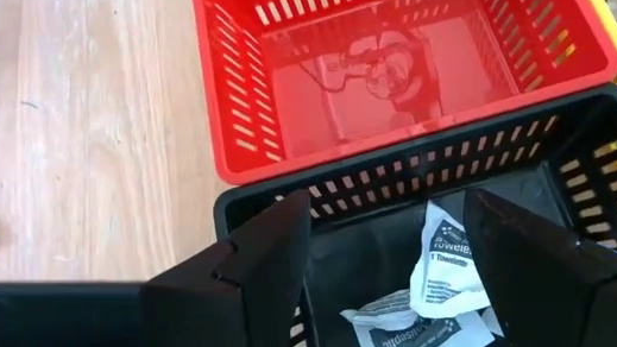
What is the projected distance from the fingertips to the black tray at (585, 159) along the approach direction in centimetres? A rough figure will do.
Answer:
Along the tool axis, the black tray at (585, 159) sits beyond the tool tip by 5 cm.
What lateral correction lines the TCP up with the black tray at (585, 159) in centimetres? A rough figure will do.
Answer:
The lateral offset of the black tray at (585, 159) from the gripper fingertips is 9 cm right.
